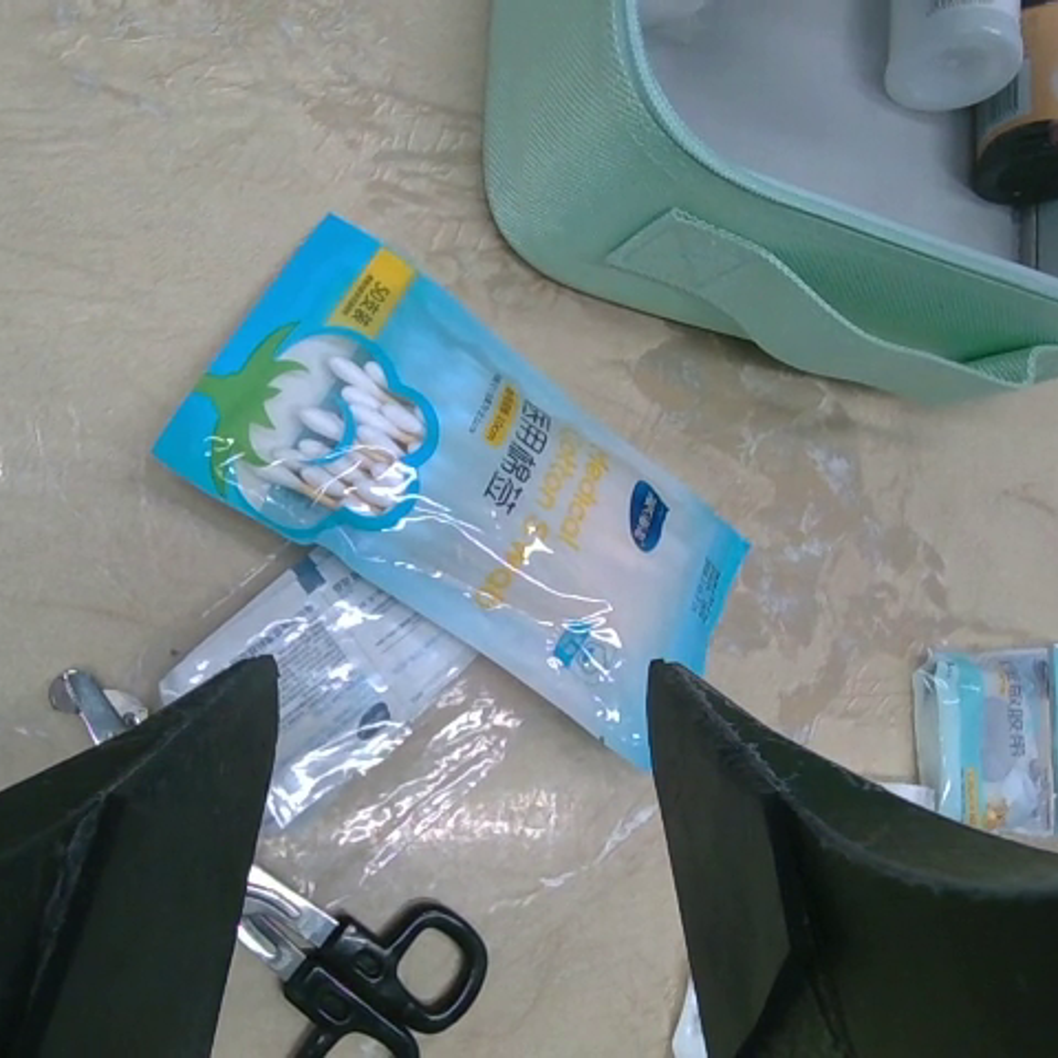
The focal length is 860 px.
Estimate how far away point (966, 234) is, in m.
0.347
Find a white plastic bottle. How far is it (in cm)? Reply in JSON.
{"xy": [957, 49], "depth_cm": 30.5}
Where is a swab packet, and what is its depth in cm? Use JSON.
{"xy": [364, 417], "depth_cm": 23.0}
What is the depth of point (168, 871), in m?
0.097
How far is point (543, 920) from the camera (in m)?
0.259
